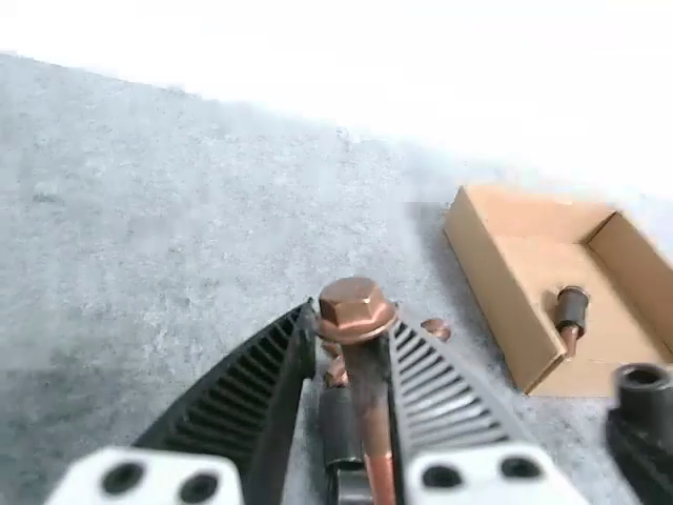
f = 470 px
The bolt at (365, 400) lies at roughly 0.120 meters from the camera.
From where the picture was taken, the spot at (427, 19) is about 0.393 meters away.
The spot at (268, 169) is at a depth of 0.354 meters.
